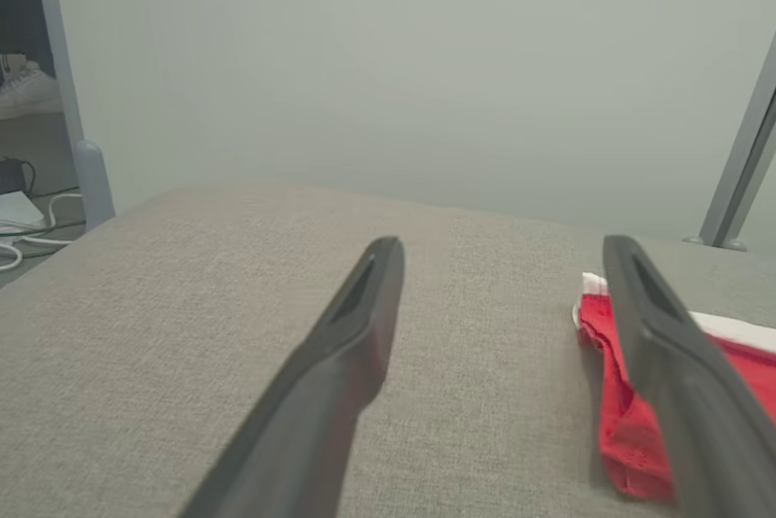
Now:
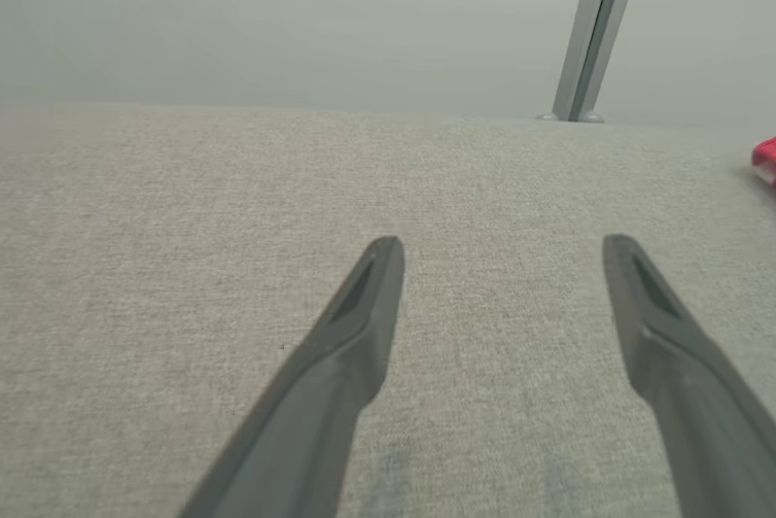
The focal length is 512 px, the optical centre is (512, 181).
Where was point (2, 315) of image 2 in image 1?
[405, 316]
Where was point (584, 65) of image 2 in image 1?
[731, 200]
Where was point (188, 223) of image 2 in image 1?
[484, 283]
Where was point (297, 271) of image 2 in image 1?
[551, 321]
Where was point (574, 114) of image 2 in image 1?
[719, 241]
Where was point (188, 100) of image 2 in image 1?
[421, 195]
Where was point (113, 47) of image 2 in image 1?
[383, 154]
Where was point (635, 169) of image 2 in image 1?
[773, 294]
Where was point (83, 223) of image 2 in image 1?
[429, 274]
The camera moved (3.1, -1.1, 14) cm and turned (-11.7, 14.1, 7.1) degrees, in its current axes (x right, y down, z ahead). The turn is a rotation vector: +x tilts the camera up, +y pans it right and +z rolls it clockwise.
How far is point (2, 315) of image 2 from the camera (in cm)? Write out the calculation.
Match in image 1: (405, 316)
Lens distortion: too large to triangulate
Depth ≈ 15.8 cm
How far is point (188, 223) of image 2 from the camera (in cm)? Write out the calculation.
Match in image 1: (484, 283)
Lens distortion: small
Without the rotation = (484, 283) rotated by (11.7, -14.1, -7.1) degrees = (362, 190)
Shift in x = 362 - 188 = 174 px
Pixels from centre = 362 - 512 = -150 px
Depth = (focal length · move right - pixels from centre · move ahead) / shift = (512 · 3.1 - (-150) · 14) / 174 = (1587.2 - (-2100)) / 174 = 3687.2 / 174 = 21.2 cm
